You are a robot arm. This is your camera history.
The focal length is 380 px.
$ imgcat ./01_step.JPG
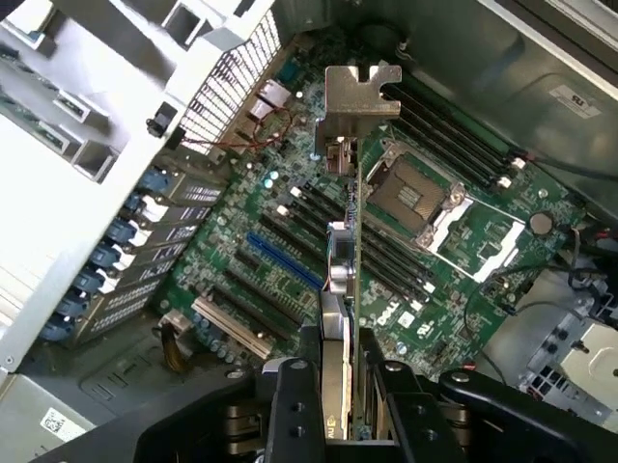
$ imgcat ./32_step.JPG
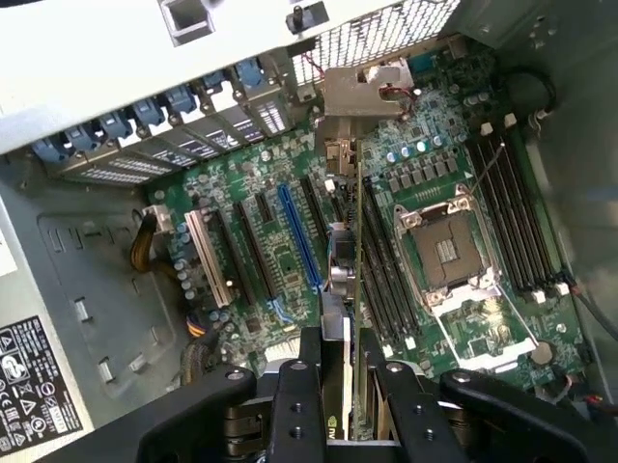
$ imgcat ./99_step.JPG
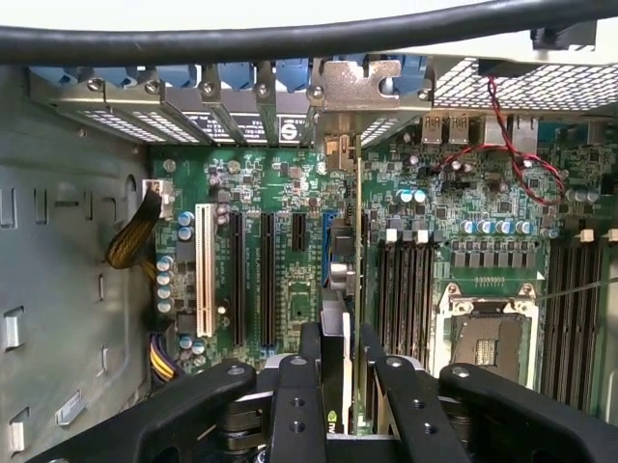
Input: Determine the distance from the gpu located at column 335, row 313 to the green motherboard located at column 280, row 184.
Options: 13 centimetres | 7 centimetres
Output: 13 centimetres
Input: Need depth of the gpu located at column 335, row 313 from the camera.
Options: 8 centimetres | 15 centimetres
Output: 15 centimetres
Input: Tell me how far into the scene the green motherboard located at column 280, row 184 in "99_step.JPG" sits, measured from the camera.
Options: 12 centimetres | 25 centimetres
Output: 25 centimetres
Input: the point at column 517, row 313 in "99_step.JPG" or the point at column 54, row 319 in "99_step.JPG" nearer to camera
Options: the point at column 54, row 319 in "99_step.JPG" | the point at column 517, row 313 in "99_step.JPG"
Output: the point at column 54, row 319 in "99_step.JPG"
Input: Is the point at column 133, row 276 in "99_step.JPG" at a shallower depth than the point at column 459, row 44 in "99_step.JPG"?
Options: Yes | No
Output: No
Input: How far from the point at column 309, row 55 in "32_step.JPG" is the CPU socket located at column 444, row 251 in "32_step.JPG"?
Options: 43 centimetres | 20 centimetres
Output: 20 centimetres
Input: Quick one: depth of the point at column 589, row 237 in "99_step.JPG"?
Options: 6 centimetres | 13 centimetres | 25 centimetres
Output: 25 centimetres
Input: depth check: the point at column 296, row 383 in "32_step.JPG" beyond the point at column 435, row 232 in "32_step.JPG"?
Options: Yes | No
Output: No
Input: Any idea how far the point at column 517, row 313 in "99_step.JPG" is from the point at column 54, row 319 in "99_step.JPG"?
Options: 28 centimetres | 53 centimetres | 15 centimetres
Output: 28 centimetres
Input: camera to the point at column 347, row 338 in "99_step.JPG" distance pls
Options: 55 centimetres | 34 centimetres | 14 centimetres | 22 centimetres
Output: 14 centimetres
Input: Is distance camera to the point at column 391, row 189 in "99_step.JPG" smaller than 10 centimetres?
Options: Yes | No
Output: No
